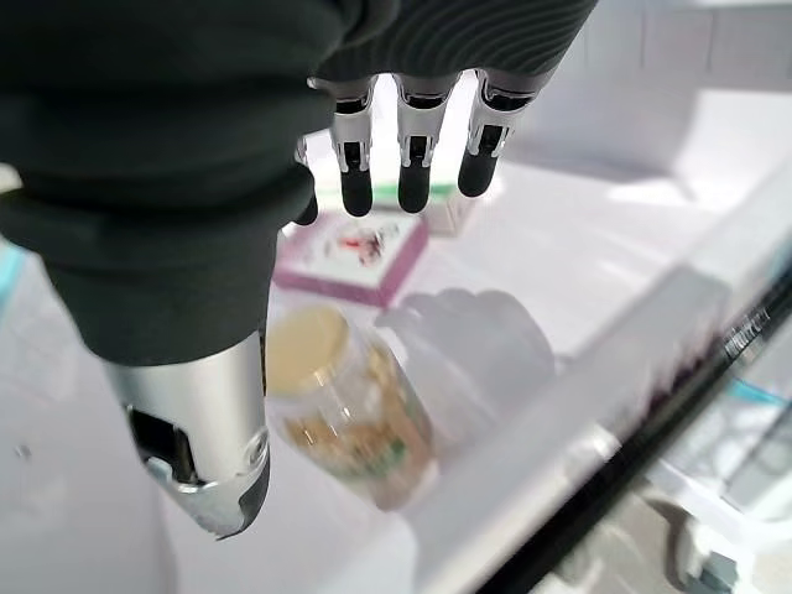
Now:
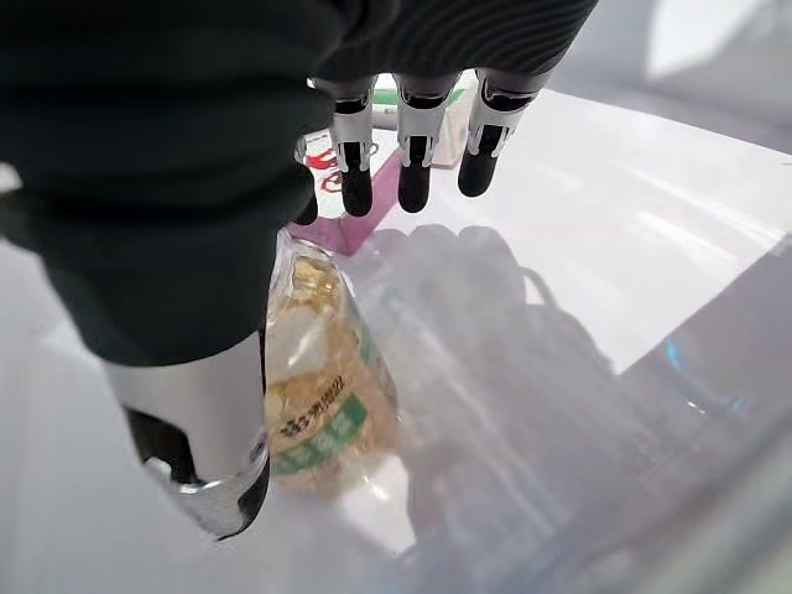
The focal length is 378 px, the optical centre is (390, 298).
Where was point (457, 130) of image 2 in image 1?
[464, 209]
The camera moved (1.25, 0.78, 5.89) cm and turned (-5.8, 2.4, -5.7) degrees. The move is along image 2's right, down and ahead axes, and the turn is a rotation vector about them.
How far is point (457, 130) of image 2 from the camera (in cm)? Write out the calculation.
In image 1: (464, 209)
Lens distortion: small
Corrected for the turn = (464, 209) rotated by (5.8, -2.4, 5.7) degrees = (460, 176)
Parallax in y = 176 - 130 = 46 px
Pixels from centre = 176 - 298 = -122 px
Depth = (focal length * move down - pixels from centre * move ahead) / parallax = (378 * 0.78 - (-122) * 5.89) / 46 = (294.84 - (-718.58)) / 46 = 1013.42 / 46 = 22.0 cm
